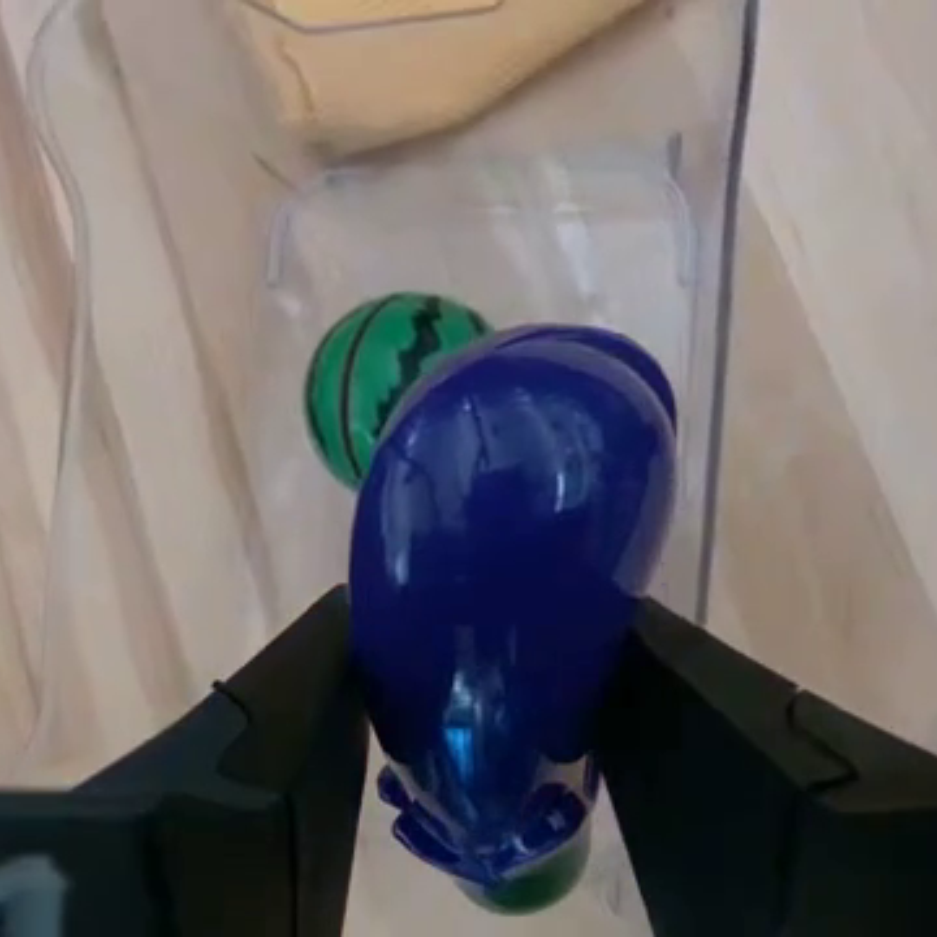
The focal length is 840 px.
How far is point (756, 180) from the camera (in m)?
0.244
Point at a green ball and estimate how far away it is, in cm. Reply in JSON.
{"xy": [386, 342], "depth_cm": 22.3}
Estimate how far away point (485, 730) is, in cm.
7.9
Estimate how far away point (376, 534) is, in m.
0.081
